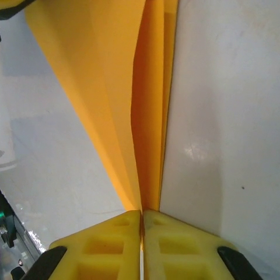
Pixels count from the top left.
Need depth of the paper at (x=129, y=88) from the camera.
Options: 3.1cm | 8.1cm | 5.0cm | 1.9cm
8.1cm
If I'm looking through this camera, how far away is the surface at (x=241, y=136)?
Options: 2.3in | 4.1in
2.3in
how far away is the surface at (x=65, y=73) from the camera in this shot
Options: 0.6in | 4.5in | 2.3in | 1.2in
4.5in
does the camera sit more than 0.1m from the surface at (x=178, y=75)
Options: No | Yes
No
